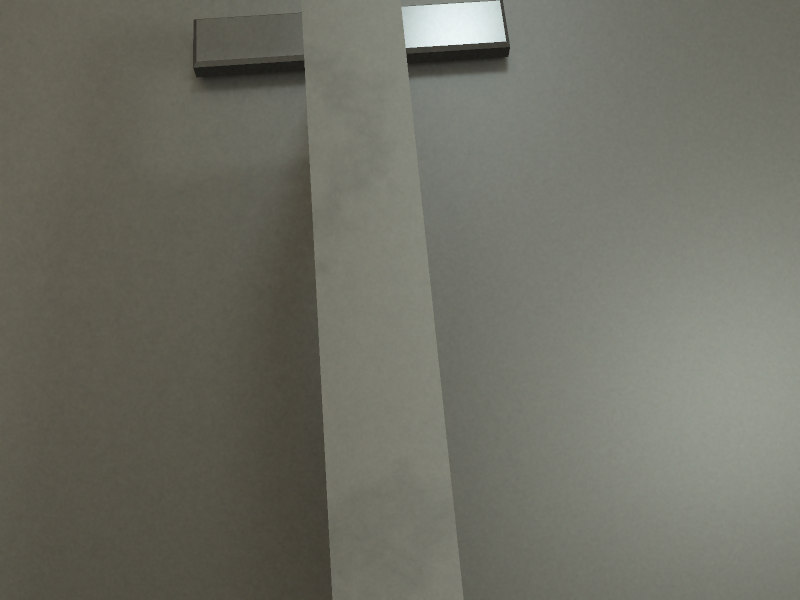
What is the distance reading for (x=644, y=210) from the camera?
0.42 metres

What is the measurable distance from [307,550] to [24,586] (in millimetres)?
115

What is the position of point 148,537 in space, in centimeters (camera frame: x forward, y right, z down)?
(36.3, -10.4, 9.8)

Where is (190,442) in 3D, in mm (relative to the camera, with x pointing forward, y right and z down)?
(378, -90, 61)

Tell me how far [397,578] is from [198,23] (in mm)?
342

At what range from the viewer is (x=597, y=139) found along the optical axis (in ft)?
1.43

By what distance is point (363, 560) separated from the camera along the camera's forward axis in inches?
7.56

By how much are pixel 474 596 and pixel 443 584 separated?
17.6 cm

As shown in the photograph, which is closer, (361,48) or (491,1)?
(361,48)

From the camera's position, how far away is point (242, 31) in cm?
44.5

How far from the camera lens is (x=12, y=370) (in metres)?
0.39

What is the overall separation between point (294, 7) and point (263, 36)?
1.33 inches

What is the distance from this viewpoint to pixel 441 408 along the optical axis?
0.675 feet

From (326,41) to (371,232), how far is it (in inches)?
2.40

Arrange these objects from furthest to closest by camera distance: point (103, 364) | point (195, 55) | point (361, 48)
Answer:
point (195, 55) → point (103, 364) → point (361, 48)

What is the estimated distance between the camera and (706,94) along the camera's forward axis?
1.467ft

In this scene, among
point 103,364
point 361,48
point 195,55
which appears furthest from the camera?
point 195,55

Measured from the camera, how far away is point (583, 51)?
17.98 inches

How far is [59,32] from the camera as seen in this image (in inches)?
18.08

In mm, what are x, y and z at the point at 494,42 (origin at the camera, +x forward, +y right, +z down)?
(444, 48, -130)

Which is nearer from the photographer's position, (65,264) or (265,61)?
(65,264)

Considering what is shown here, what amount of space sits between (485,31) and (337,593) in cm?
33.0

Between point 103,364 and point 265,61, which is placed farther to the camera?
point 265,61
